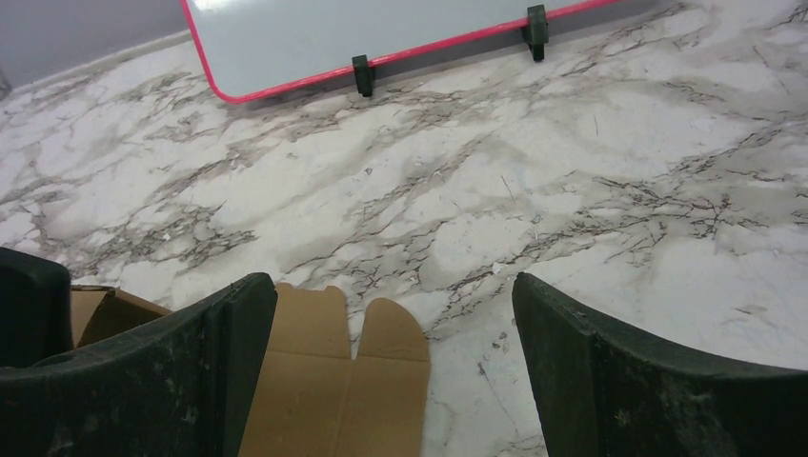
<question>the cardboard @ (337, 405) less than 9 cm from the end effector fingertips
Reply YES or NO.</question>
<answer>NO</answer>
